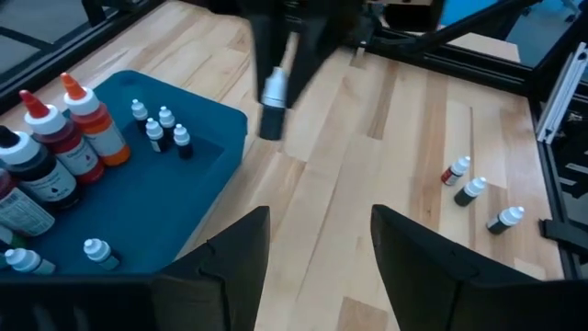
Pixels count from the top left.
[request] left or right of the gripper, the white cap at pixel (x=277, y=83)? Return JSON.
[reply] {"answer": "left"}
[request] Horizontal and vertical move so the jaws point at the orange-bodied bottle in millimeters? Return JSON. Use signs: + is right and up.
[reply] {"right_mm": -220, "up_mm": 3}
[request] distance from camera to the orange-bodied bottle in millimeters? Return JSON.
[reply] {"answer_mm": 300}
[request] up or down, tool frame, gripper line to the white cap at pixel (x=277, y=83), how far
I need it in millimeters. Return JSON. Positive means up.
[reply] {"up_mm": 41}
